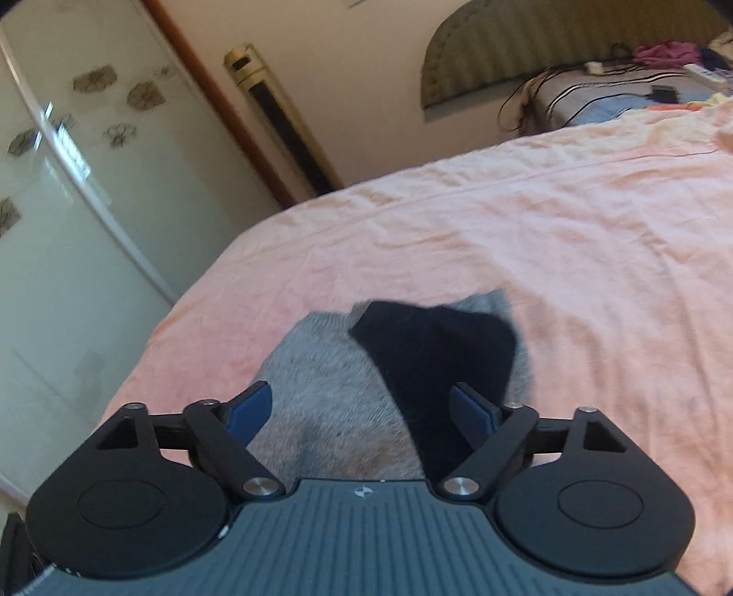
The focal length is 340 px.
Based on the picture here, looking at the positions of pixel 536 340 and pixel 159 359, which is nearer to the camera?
pixel 536 340

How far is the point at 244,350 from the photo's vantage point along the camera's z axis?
0.392 meters

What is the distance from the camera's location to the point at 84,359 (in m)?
0.637

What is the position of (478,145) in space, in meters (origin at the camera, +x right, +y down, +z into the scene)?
(0.426, -0.598, 1.115)

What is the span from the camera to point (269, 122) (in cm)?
102.9

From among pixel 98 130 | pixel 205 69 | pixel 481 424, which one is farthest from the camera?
pixel 205 69

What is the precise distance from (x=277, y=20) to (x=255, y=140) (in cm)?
55.6

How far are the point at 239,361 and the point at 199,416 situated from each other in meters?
0.317

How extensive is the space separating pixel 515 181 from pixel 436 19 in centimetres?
92.8

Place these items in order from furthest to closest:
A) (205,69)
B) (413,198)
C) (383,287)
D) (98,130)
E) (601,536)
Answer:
(205,69), (98,130), (413,198), (383,287), (601,536)

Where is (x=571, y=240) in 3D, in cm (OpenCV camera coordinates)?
(18.4, -5.8, 25.8)

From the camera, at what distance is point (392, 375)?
0.684 feet

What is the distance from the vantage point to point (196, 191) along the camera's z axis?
110.8cm

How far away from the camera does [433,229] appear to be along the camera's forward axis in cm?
37.7

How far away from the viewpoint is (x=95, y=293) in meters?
0.698

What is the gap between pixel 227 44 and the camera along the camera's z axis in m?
1.006

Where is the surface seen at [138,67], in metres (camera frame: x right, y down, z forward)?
(-0.869, -0.926, 0.850)

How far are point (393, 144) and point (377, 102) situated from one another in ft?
0.586

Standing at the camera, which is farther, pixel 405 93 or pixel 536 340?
pixel 405 93

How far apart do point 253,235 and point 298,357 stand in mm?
544

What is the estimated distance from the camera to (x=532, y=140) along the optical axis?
0.437 m

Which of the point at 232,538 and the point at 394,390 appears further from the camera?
the point at 394,390

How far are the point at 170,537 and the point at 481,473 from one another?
6.1 cm
